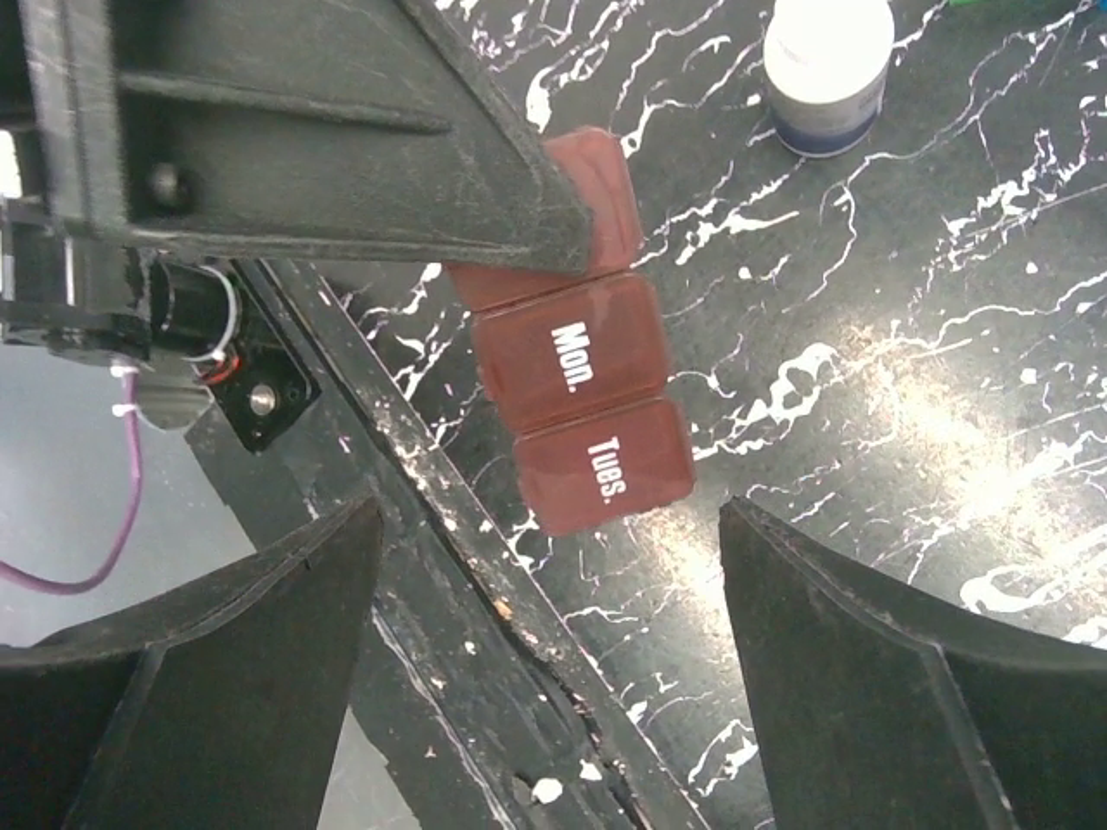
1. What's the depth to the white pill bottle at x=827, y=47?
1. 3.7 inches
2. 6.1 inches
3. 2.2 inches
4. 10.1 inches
4
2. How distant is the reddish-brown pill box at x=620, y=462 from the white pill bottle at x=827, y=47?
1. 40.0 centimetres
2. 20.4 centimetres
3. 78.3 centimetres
2
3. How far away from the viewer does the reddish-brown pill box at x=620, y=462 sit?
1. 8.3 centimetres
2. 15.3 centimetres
2
